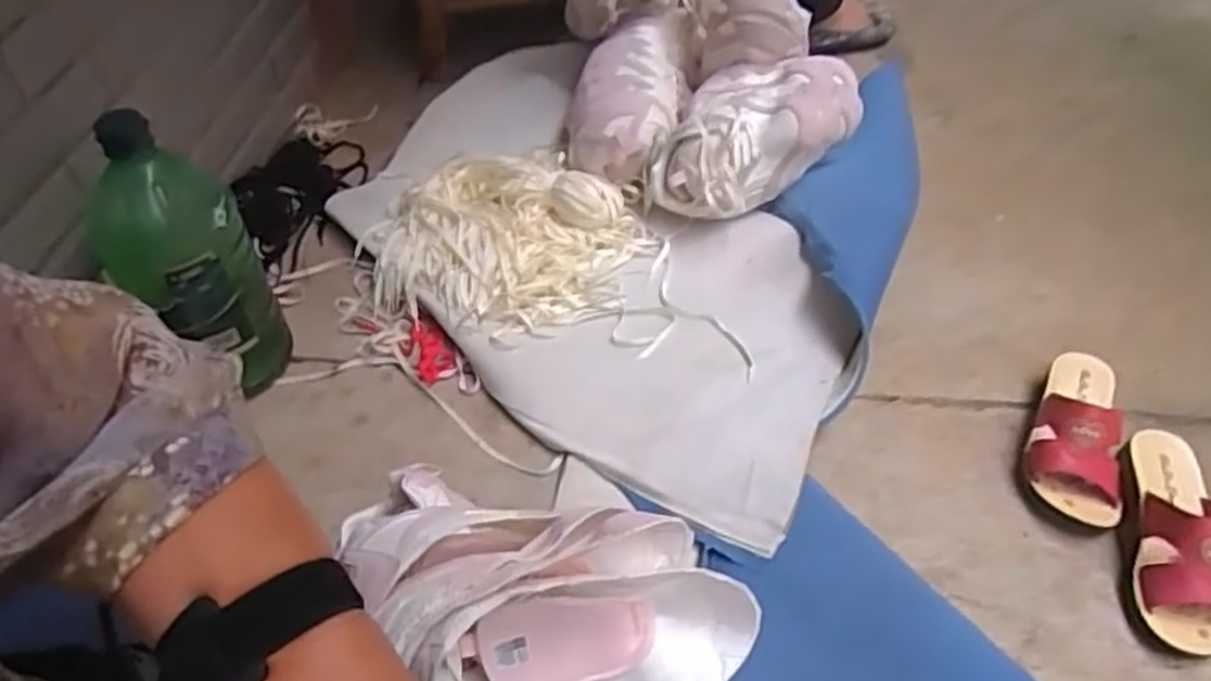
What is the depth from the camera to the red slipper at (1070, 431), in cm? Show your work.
Edge pixels: (1081, 352), (1077, 528)
Physical span across the view ≈ 18.8 cm
Span in pixels = √((1081 − 1077)² + (528 − 352)²) = 176 px
Focal length ≈ 830 px
Distance from the camera = focal length × physical span ÷ span in pixels = 830 × 18.8 ÷ 176 = 88.7 cm
